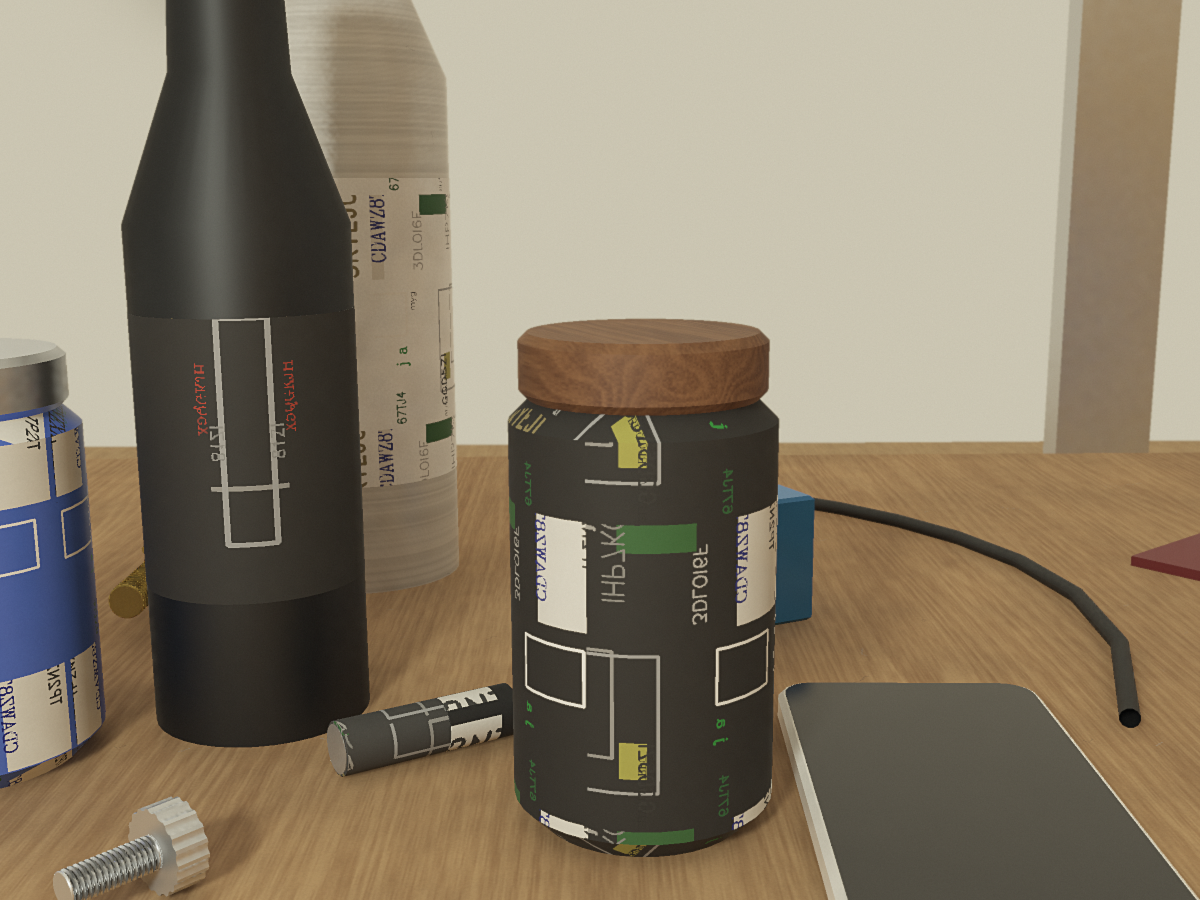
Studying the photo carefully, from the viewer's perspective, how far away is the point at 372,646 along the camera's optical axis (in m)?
0.45

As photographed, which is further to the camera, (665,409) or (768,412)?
(768,412)

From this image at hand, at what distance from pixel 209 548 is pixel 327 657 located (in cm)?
4.5

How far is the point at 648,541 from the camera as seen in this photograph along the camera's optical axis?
11.24 inches

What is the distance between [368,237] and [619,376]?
0.22 meters

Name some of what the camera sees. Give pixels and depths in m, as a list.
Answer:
- battery (420, 729): 0.352 m

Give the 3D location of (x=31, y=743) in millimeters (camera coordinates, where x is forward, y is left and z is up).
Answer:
(340, 142, -73)

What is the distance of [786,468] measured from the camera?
716 millimetres

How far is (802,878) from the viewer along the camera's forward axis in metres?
0.30

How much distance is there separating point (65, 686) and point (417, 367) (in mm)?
188

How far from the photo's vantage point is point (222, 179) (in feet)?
1.12

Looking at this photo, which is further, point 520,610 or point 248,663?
point 248,663

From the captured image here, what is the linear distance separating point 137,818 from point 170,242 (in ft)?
0.46

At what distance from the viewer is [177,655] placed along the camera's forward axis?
1.201ft

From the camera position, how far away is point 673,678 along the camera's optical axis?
0.29 meters

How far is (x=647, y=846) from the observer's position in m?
0.30

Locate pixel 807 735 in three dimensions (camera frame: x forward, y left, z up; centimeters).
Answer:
(35.2, -5.3, -7.4)

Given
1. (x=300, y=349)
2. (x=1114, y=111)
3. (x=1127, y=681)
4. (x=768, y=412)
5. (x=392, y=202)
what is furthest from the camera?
(x=1114, y=111)
